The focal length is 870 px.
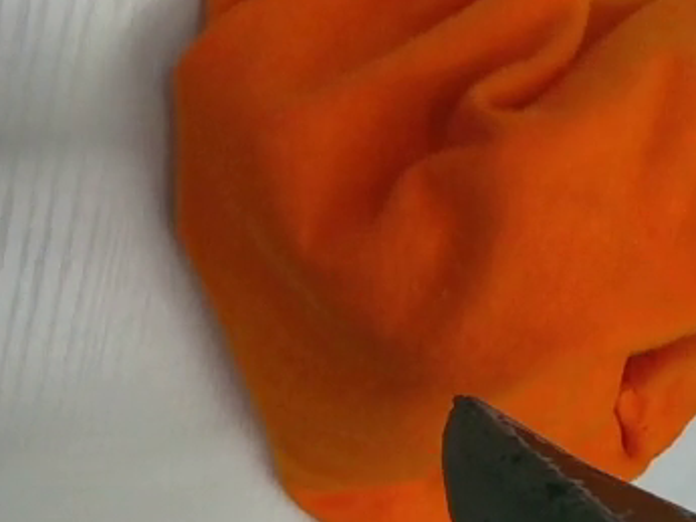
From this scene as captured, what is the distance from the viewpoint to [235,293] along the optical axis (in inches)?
7.60

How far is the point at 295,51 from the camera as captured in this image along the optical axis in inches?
6.64

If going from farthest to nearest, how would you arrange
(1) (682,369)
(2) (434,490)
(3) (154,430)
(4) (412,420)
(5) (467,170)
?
(1) (682,369) → (2) (434,490) → (3) (154,430) → (4) (412,420) → (5) (467,170)

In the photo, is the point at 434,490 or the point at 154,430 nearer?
the point at 154,430

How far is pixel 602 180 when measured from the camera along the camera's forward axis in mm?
167

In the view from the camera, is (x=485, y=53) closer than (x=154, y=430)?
Yes

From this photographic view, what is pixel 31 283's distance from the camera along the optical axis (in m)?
0.175

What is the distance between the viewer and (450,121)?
16.7 centimetres

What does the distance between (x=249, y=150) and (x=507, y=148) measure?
4.6 centimetres

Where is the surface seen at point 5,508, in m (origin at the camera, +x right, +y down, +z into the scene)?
(-0.079, 0.057, 0.191)

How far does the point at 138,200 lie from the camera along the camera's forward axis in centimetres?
18.4

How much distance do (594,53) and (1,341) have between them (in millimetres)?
137

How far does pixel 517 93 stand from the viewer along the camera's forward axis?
0.170 m

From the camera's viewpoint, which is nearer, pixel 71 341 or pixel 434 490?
pixel 71 341

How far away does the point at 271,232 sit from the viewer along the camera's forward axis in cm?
16.2

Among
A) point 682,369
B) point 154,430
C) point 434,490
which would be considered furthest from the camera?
point 682,369

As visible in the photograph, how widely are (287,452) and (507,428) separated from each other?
11.1cm

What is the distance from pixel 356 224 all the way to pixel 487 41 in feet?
0.153

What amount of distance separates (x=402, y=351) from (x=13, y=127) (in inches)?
3.37

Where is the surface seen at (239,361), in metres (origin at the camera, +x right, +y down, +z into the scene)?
(-0.027, 0.024, 0.208)

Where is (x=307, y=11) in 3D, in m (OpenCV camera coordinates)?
(-0.009, -0.050, 0.173)

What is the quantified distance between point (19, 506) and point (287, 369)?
7.0 centimetres

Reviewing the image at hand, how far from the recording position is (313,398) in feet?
0.659
